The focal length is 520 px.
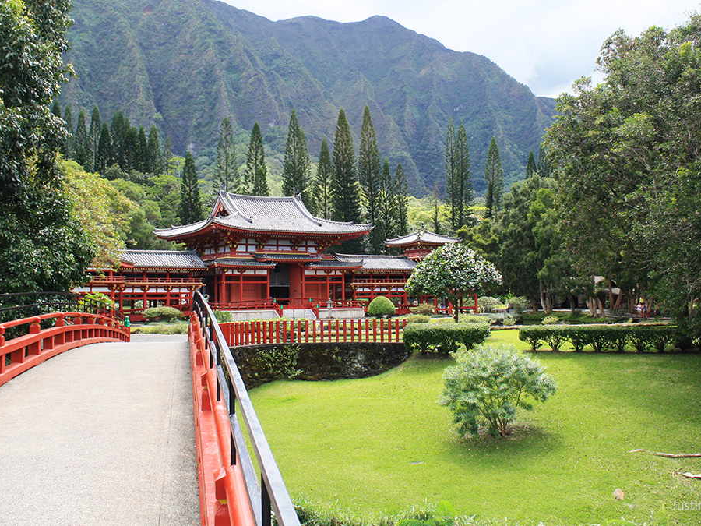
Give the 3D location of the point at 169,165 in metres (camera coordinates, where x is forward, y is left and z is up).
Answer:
(64.33, 22.49, 12.09)

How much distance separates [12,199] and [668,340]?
51.0ft

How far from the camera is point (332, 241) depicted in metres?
31.6

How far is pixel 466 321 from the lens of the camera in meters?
17.2

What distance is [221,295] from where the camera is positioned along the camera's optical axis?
27.9 metres

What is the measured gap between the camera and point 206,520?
2965 mm

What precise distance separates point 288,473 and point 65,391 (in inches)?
154

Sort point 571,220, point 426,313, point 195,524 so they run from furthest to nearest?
point 426,313
point 571,220
point 195,524

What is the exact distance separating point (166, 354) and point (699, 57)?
13238 millimetres

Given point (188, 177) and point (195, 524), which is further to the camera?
point (188, 177)

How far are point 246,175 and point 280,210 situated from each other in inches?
902

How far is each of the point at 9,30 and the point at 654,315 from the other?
31.1m

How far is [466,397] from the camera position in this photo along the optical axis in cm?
917

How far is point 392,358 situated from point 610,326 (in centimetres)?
623

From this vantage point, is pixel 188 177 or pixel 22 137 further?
pixel 188 177

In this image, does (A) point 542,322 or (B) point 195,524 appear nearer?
(B) point 195,524

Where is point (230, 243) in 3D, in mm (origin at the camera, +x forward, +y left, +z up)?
(27877, 6473, 1046)

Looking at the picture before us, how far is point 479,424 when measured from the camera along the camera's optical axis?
9.60 m

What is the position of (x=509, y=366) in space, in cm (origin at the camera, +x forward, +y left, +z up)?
(926, -282, -184)

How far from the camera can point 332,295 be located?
106ft

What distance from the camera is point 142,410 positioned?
572 cm

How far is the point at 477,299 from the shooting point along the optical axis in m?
32.4

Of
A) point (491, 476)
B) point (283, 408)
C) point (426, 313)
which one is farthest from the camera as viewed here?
point (426, 313)
